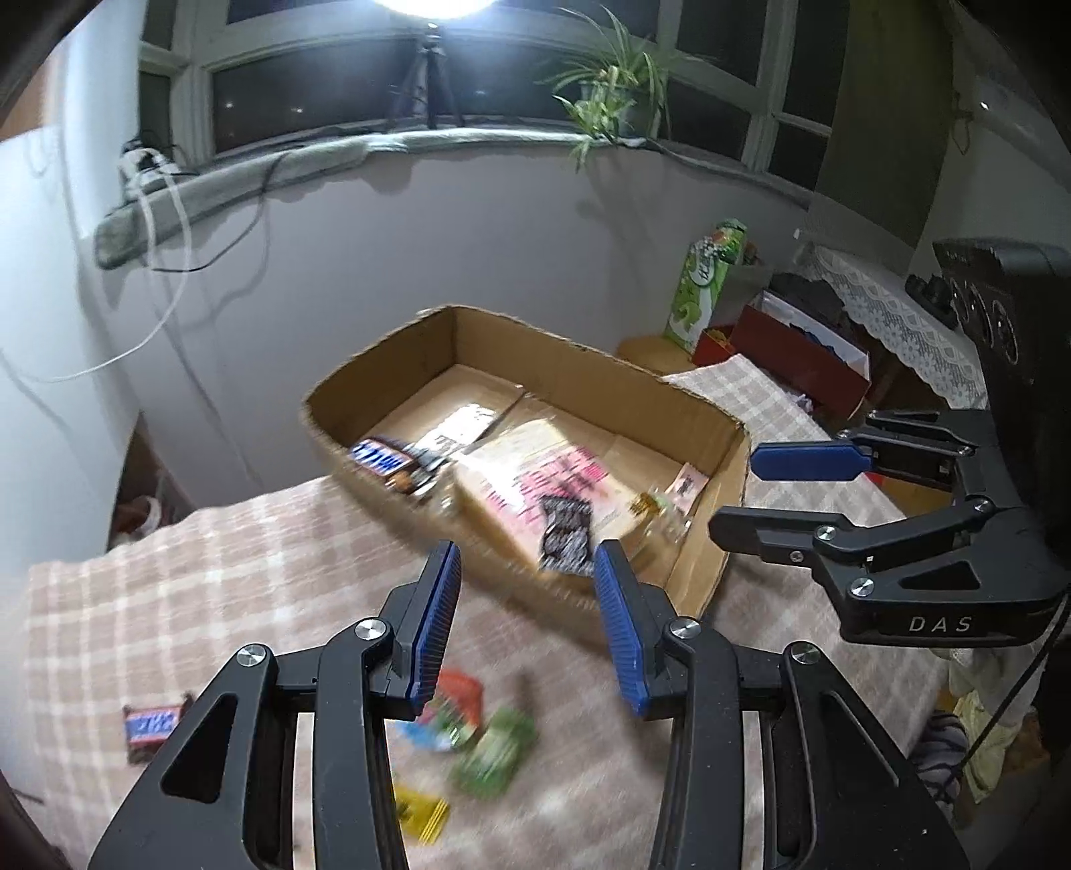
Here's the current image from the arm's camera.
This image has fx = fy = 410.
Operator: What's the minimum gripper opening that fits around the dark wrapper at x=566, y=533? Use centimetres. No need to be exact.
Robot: Approximately 2 cm
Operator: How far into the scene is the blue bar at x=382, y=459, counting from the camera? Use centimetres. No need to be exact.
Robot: Approximately 23 cm
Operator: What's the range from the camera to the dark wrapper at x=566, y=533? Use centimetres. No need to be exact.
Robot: Approximately 19 cm
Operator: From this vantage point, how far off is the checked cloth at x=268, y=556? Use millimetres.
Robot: Approximately 215 mm
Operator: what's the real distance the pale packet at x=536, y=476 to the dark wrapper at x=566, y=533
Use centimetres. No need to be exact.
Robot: Approximately 5 cm
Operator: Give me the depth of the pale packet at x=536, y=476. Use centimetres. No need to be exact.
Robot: Approximately 22 cm
